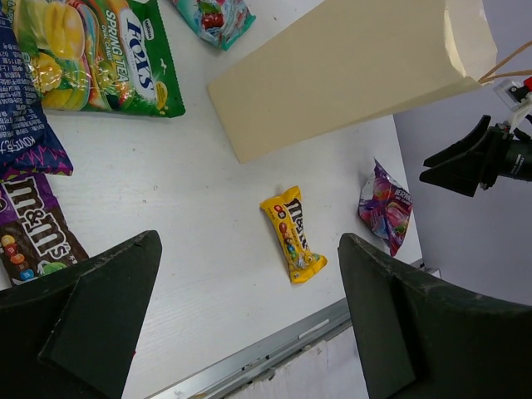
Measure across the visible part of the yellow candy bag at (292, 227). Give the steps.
Actual span: about 12.6 cm
Endpoints: (279, 196), (312, 276)
Span in pixels = sqrt((312 - 279)^2 + (276 - 196)^2) = 87 px
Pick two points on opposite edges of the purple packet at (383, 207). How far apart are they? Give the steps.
Actual span: about 10.1 cm
Endpoints: (365, 223), (405, 190)
Span in pixels = sqrt((405 - 365)^2 + (223 - 190)^2) = 52 px
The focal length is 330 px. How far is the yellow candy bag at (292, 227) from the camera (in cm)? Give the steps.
Distance = focal length * actual span / span in pixels = 330 * 12.6 / 87 = 47.8 cm
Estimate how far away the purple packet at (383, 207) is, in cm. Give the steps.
Distance = focal length * actual span / span in pixels = 330 * 10.1 / 52 = 64.1 cm
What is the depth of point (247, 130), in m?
0.410
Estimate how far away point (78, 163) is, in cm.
30.3
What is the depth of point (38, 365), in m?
0.071
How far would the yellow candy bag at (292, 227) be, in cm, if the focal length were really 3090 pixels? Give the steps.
Distance = focal length * actual span / span in pixels = 3090 * 12.6 / 87 = 447.5 cm
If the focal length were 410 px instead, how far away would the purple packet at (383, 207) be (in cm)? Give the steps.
Distance = focal length * actual span / span in pixels = 410 * 10.1 / 52 = 79.6 cm
